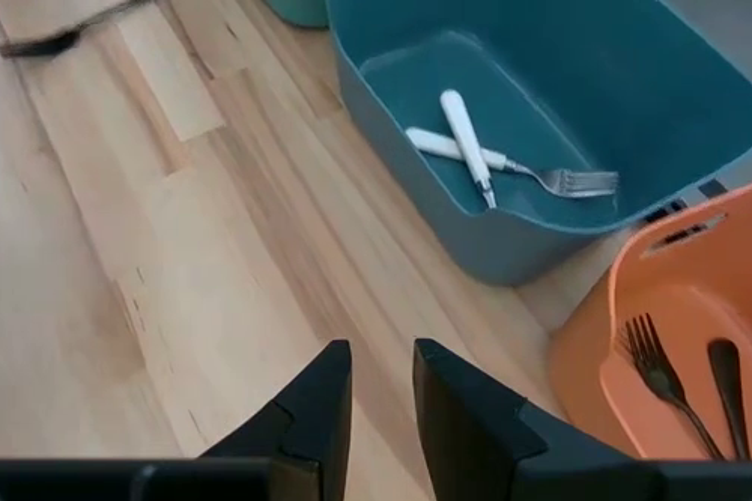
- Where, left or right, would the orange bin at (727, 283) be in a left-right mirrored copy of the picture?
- left
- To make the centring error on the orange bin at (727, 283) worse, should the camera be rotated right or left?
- left
